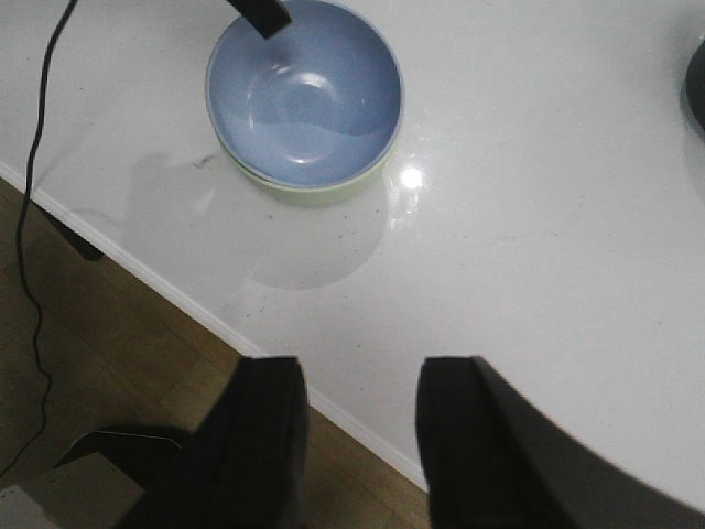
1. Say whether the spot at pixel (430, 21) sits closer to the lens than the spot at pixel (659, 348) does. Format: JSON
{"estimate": false}
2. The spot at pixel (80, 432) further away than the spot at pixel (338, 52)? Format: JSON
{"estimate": true}
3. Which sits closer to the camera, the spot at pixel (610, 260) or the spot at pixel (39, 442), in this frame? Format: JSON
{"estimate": "spot at pixel (610, 260)"}
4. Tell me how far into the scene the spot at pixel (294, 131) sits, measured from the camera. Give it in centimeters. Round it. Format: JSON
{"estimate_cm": 42}
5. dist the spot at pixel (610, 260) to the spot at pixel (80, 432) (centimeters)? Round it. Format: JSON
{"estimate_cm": 105}
